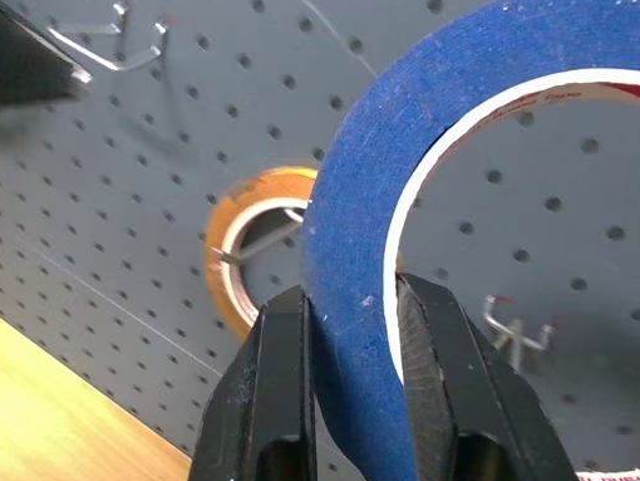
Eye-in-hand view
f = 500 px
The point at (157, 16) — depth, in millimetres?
230
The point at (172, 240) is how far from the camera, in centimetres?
27.8
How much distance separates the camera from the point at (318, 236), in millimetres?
98
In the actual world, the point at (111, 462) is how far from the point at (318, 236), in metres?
0.319
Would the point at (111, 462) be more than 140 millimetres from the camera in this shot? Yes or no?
yes
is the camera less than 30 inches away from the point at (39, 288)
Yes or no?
yes
